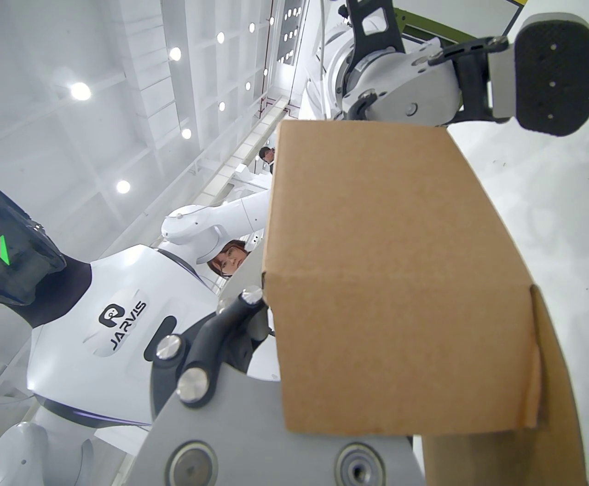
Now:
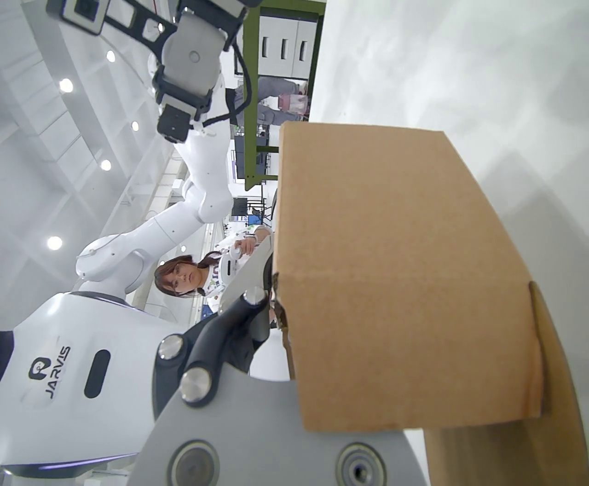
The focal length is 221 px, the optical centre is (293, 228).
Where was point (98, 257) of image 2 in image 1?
[183, 222]
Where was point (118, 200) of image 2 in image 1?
[187, 167]
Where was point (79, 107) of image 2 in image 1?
[180, 76]
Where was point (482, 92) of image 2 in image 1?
out of view
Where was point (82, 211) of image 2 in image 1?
[154, 167]
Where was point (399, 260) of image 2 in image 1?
moved
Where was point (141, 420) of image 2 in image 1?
hidden
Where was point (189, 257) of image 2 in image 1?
[243, 243]
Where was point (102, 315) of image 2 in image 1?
[178, 280]
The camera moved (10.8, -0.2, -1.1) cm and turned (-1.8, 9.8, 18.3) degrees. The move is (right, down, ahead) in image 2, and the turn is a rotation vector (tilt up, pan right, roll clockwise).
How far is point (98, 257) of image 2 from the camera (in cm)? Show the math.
In image 1: (183, 222)
Lens distortion: too large to triangulate
Depth by eye ≈ 45.3 cm
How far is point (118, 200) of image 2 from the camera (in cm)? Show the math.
In image 1: (187, 167)
Lens distortion: too large to triangulate
Depth by eye ≈ 436.5 cm
